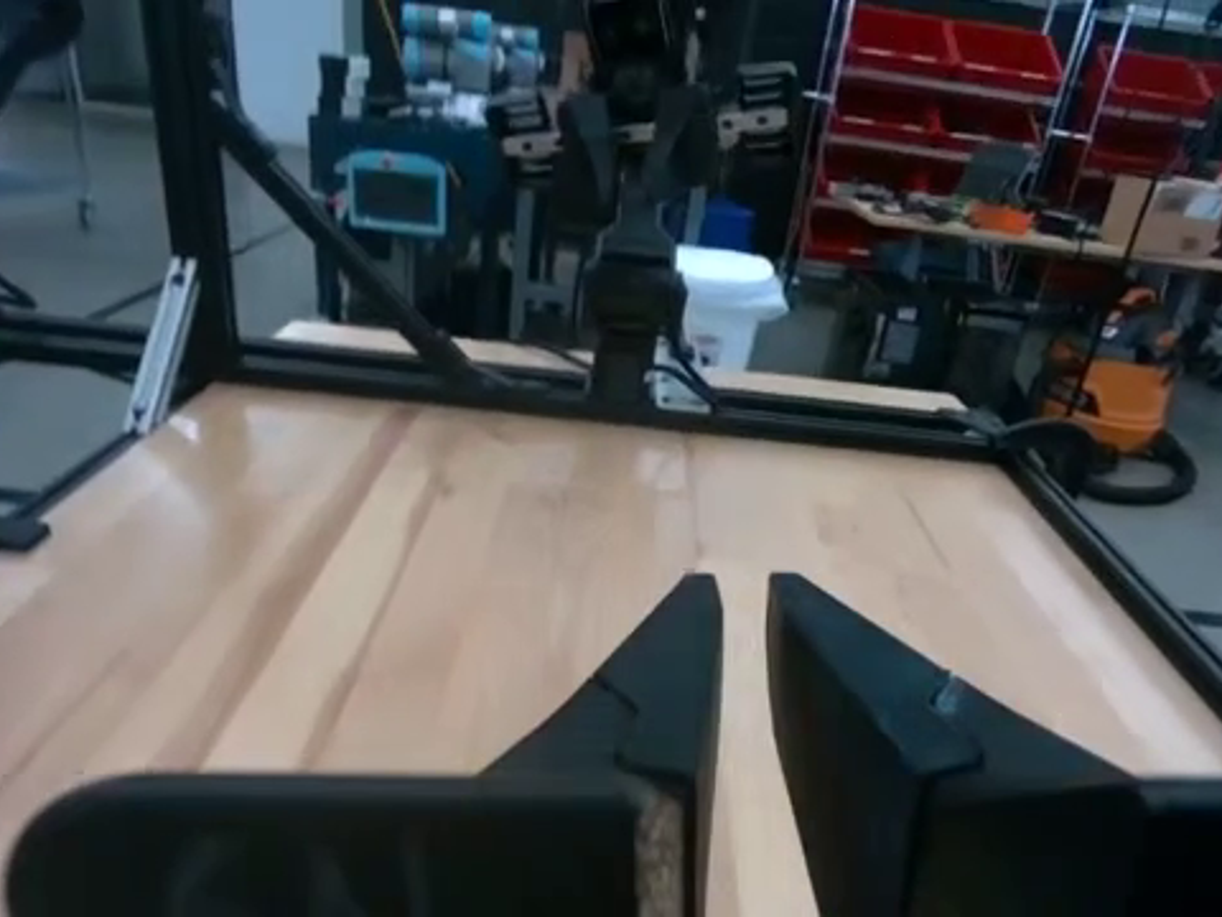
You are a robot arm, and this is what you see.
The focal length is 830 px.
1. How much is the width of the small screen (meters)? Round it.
0.3 meters
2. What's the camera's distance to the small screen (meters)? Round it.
2.3 meters
